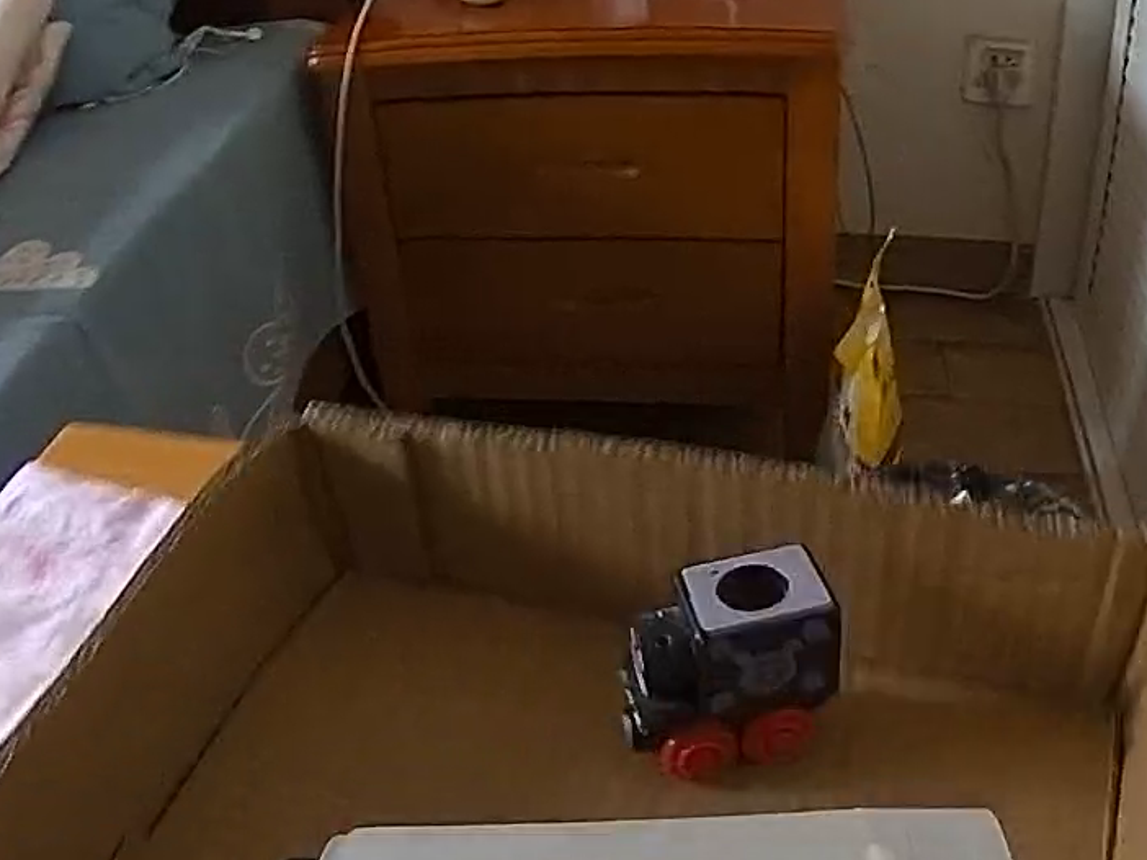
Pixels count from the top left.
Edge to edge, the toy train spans five centimetres.
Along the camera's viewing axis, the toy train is twenty-nine centimetres out.
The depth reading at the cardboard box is thirty-six centimetres.
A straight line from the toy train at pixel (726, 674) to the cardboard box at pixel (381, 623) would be twelve centimetres long.
